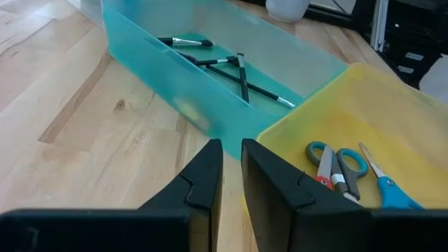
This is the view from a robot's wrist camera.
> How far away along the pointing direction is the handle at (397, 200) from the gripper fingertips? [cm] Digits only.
11.3
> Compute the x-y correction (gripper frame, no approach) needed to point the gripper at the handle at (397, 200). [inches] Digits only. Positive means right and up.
[6.6, -4.7]
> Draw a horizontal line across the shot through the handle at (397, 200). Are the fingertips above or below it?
above
